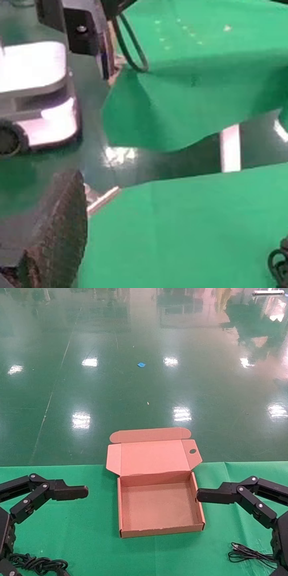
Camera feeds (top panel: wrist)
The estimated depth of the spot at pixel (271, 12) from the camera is 4.3 ft.
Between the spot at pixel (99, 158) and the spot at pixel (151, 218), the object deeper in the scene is the spot at pixel (99, 158).
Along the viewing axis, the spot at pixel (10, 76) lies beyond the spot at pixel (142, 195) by 3.1 ft.
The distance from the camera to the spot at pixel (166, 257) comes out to 2.4 ft.
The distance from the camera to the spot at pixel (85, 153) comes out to 5.8 ft.
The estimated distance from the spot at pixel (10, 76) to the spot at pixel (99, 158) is 1.1 ft.
